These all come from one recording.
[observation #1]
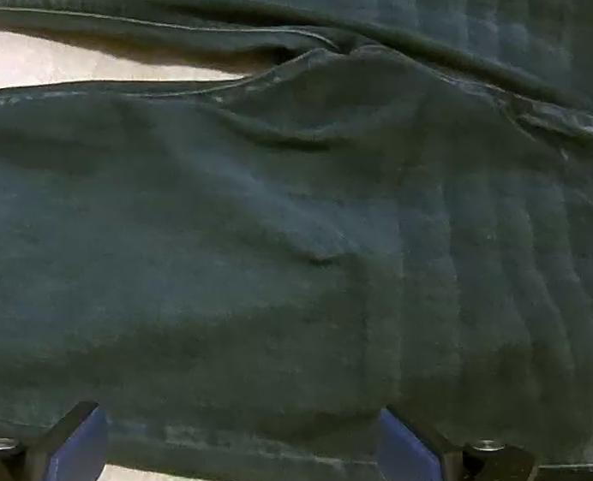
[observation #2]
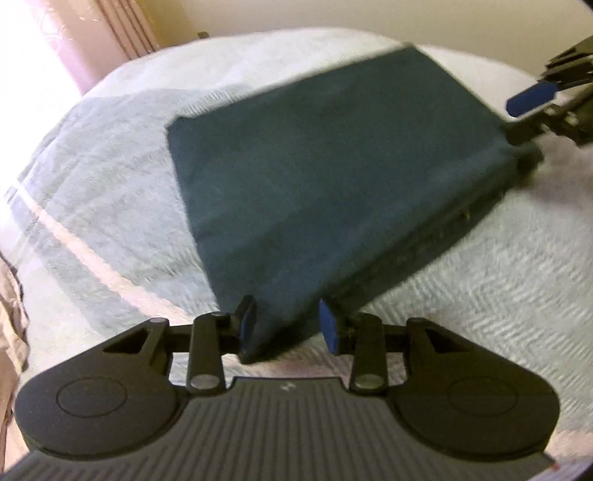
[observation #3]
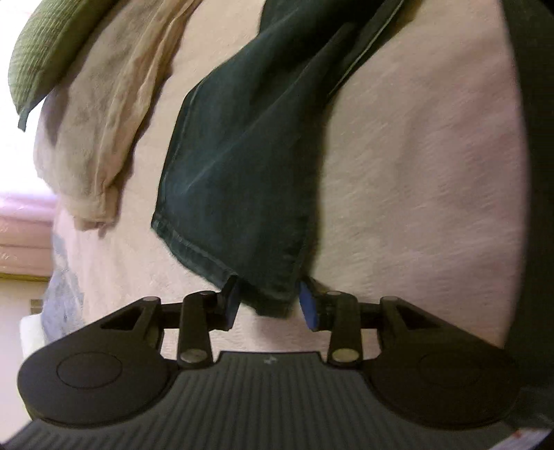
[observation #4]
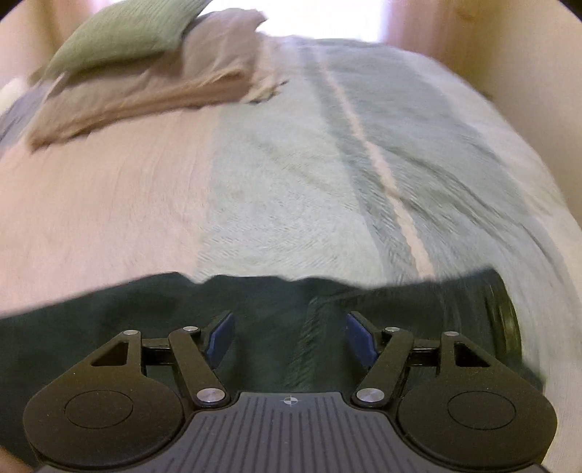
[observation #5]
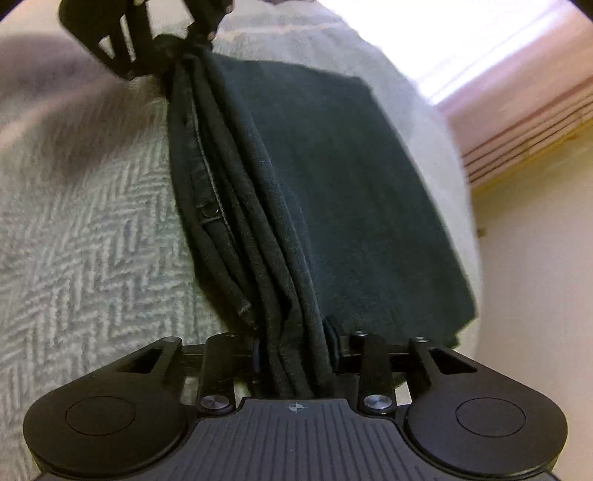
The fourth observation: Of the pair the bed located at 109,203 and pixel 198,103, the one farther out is pixel 198,103.
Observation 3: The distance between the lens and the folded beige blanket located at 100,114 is 283 mm.
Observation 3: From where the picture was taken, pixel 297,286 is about 146 mm away.
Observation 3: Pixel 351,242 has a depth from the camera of 133 mm.
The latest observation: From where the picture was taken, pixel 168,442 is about 42 mm away.
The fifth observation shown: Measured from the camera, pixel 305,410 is 55 mm away.
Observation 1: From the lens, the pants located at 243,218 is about 326 mm away.
